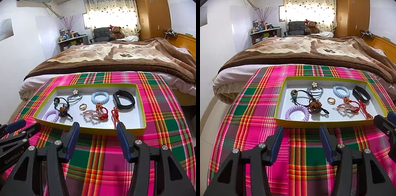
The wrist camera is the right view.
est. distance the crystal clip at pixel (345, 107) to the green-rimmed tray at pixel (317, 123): 10.1 centimeters
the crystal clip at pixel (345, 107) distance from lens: 21.1 centimeters
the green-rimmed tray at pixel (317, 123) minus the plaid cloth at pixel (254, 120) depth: -3.7 centimeters
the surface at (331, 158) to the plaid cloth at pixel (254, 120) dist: 18.9 centimeters
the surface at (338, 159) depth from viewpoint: 5.9 centimeters
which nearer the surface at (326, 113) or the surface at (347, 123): The surface at (347, 123)
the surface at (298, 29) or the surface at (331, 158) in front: The surface at (331, 158)
